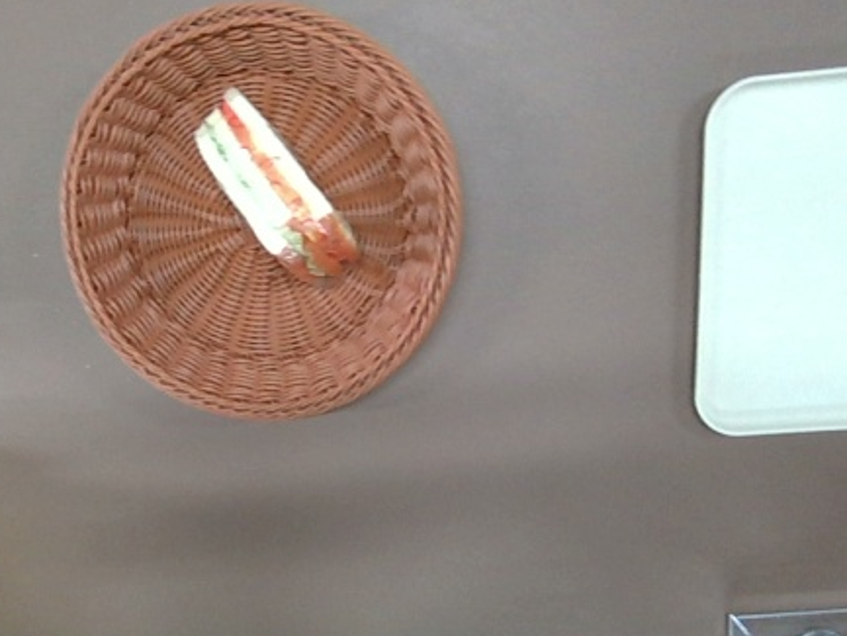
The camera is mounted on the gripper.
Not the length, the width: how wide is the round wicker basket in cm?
Roughly 28.7 cm.
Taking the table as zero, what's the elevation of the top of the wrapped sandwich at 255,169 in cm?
Its top is 10.4 cm up.
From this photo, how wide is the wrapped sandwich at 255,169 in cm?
5.1 cm
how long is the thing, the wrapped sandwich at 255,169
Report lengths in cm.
Looks like 14.7 cm.
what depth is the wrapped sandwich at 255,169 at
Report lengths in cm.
50.4 cm, roughly.
